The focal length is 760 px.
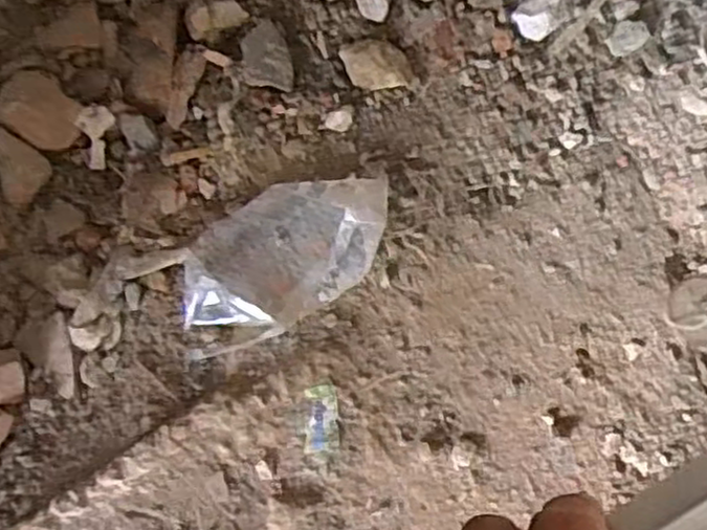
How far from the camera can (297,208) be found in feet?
1.943

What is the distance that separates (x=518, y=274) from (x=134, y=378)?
0.303 metres

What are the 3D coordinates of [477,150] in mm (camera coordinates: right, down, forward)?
(94, -87, 588)

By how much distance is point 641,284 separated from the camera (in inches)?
21.69

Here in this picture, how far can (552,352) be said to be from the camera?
1.816ft

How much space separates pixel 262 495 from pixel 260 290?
152 millimetres

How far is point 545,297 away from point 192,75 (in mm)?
330

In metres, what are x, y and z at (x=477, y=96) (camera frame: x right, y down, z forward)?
(0.095, -0.129, 0.593)

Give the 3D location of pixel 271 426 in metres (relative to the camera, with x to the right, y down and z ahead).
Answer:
(-0.060, 0.119, 0.557)

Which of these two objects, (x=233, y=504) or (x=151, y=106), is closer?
(x=233, y=504)

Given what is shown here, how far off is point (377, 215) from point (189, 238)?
149 millimetres

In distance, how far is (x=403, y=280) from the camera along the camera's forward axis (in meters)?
0.579

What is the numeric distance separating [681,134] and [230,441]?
39.2cm

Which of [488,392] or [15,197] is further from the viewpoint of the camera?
[15,197]

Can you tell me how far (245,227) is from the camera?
59.5cm

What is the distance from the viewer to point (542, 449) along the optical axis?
552mm

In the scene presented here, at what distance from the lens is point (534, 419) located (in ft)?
1.811

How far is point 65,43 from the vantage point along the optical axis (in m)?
0.636

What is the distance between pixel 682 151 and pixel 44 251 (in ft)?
1.608

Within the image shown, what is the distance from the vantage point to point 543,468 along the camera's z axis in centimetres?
55.2
